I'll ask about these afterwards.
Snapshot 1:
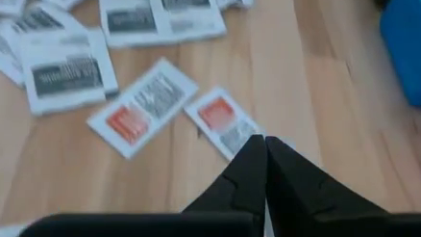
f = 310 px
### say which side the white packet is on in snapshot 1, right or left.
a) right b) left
b) left

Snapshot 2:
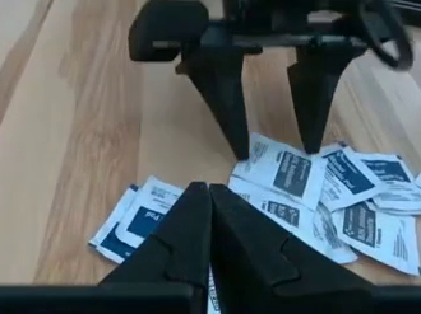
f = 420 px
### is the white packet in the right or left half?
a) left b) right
b) right

